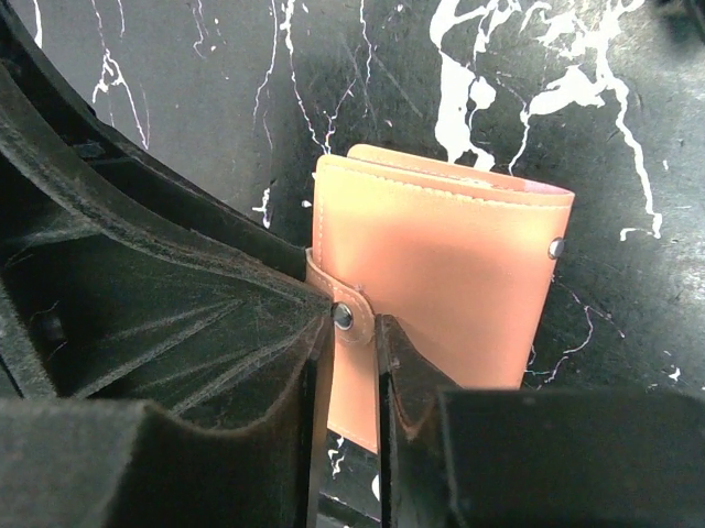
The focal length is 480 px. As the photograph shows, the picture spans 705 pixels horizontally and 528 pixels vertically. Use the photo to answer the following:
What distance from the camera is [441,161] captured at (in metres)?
0.151

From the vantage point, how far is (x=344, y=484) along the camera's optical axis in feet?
0.715

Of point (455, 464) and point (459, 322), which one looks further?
point (459, 322)

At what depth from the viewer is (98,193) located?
0.315 ft

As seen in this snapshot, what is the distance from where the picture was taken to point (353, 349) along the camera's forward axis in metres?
0.164

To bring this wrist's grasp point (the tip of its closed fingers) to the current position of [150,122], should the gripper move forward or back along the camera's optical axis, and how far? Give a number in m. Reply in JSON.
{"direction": "forward", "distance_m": 0.053}

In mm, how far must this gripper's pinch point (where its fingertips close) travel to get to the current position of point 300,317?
16

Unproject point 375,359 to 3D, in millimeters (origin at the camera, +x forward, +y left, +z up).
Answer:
(152, -7, -30)

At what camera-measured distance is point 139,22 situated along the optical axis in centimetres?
18.9

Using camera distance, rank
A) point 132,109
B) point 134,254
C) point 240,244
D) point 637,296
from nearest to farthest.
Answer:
point 134,254, point 637,296, point 240,244, point 132,109

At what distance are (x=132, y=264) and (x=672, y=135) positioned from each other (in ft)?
0.456

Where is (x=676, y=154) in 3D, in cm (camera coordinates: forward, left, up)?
(12.2, -8.6, 2.9)

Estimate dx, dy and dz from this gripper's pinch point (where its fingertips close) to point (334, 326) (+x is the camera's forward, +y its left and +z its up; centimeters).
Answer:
(1.2, 0.6, -0.2)

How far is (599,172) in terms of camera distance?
0.431 feet

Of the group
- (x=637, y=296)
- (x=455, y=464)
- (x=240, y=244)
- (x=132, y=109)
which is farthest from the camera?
(x=132, y=109)

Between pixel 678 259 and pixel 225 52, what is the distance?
164mm

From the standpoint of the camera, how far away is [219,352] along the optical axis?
140 mm

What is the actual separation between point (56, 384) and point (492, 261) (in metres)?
0.111

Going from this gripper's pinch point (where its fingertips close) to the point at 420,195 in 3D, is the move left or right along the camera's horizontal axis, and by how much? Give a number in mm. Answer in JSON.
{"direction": "right", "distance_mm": 20}

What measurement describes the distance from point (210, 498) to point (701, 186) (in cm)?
13.6

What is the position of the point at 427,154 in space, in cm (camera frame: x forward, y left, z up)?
(15.3, -2.4, 3.5)

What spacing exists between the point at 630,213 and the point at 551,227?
2.4 cm

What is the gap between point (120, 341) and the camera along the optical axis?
120 mm

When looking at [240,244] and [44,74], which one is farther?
[240,244]

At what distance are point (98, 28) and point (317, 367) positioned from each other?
17.2 centimetres

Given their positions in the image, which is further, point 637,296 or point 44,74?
point 637,296

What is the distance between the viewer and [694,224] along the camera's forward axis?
12.4 cm
